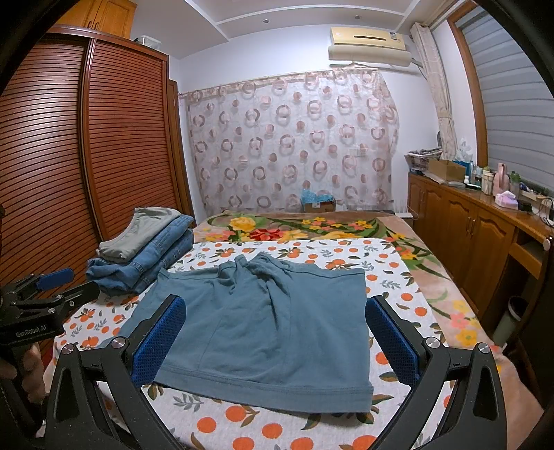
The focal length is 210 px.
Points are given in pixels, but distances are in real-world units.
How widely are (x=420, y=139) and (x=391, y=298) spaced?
2.164 metres

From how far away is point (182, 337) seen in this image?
262mm

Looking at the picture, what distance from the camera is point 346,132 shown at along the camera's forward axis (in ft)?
6.165

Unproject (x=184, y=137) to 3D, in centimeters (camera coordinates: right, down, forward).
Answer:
(-104.7, -111.3, 221.8)

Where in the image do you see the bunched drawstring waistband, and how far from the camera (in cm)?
[257, 268], 40.9 cm

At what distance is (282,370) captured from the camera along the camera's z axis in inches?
8.11

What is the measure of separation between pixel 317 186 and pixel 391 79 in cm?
141.9

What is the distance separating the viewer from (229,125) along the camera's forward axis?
2.093 m

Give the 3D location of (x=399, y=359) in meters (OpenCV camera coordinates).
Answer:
(0.051, 0.051, 0.068)

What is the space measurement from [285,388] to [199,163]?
99.27 inches

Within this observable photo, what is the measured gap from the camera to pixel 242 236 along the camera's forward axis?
51.79 inches

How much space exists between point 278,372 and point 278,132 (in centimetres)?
216.4

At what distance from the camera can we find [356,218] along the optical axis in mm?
1483

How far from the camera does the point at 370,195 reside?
203.4 centimetres

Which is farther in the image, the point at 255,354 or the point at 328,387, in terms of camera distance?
the point at 255,354

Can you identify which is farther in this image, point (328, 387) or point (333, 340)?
point (333, 340)

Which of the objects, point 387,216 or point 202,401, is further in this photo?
point 387,216

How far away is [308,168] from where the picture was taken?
210.1cm
